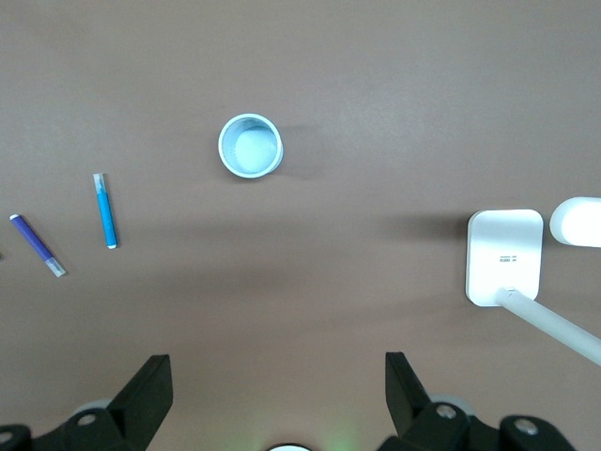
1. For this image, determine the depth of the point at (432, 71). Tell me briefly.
Close to 579 mm.
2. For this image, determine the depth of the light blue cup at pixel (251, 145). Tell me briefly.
Close to 599 mm.
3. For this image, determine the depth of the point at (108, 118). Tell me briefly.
Close to 609 mm.
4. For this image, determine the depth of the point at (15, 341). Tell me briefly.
Close to 690 mm.
